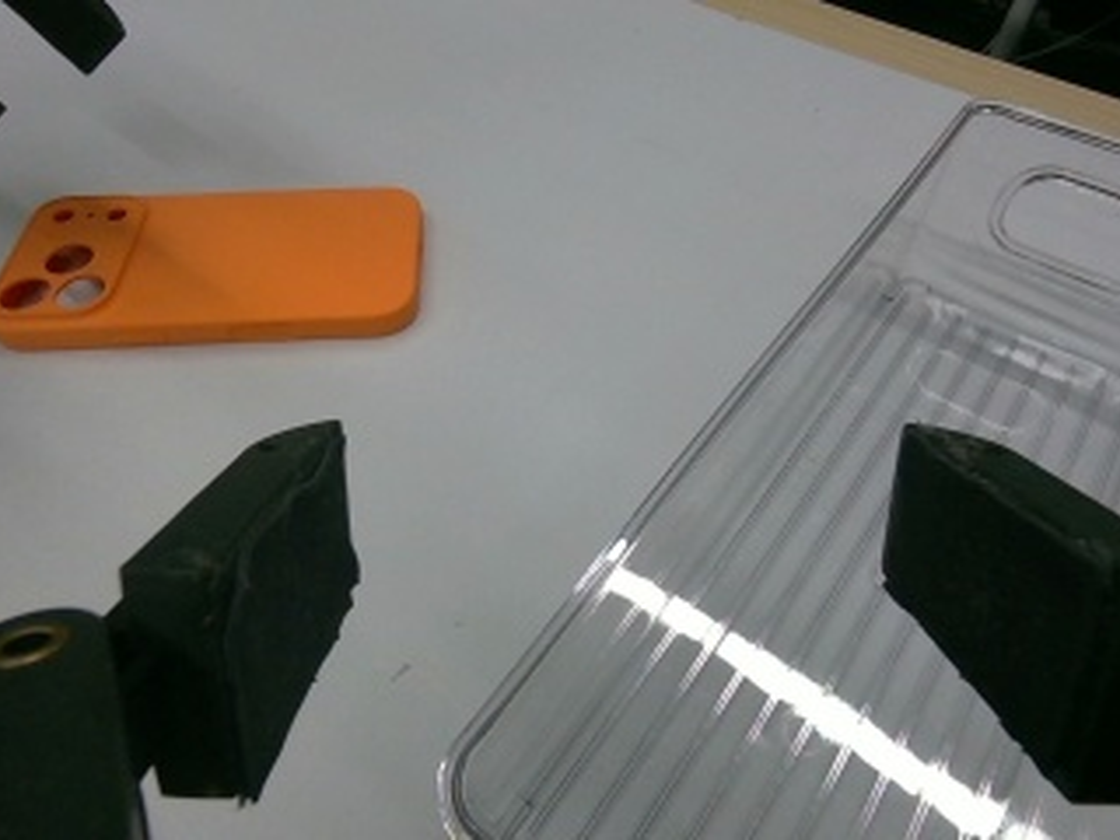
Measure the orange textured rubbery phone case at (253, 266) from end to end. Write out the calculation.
Real span ~ 14.8 cm
Edges: (0, 274), (416, 262)
Span in the image = sqrt((416 - 0)**2 + (274 - 262)**2) = 416 px
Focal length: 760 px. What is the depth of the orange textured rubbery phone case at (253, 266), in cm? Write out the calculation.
Distance = focal length * real span / span in the image = 760 * 14.8 / 416 = 27.0 cm
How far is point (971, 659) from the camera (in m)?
0.085
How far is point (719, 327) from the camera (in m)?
0.278
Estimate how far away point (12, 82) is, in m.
0.375
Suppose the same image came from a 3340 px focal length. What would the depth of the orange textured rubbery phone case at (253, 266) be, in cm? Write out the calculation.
Distance = focal length * real span / span in the image = 3340 * 14.8 / 416 = 118.8 cm
